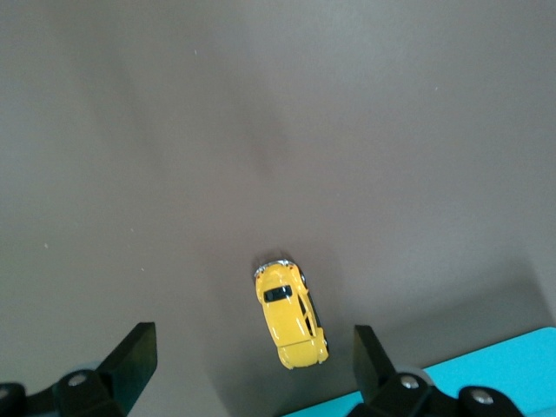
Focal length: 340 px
Query: I need the actual distance from point <501, 252> to point <272, 51>, not the on-screen one.
A: 58 mm
B: 124 mm
C: 266 mm
D: 570 mm
Result: C
Query: what is distance of point <272, 51> to the camera
A: 288 mm
B: 444 mm
Result: A
Query: In this picture, how far from the camera is point <501, 252>?
A: 294 mm
B: 952 mm
C: 529 mm
Result: A
Query: Is it point <411, 376> or point <214, 331> that's farther from the camera?
A: point <214, 331>
B: point <411, 376>
Result: A
